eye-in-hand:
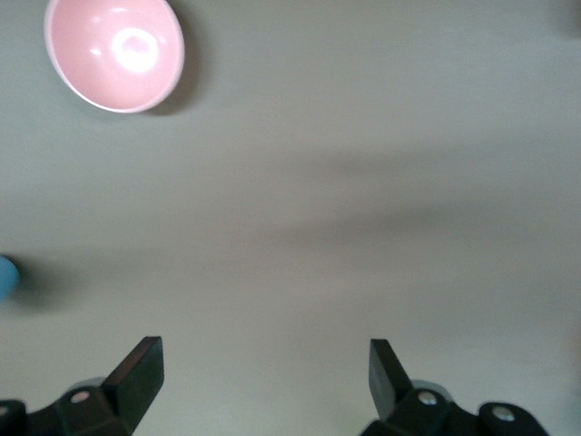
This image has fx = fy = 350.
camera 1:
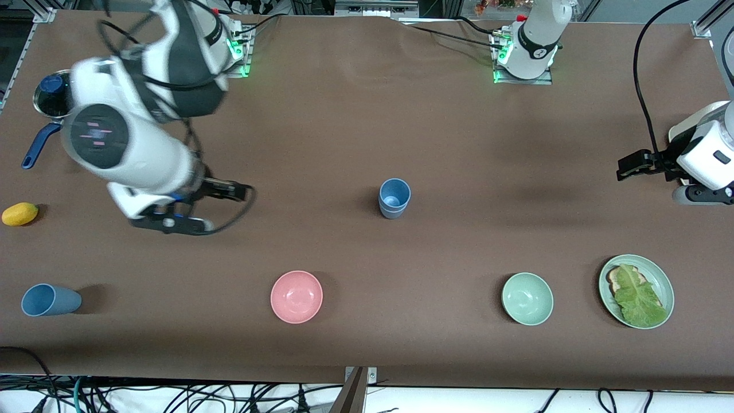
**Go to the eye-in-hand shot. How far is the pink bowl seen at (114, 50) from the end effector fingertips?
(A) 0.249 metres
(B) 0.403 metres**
B

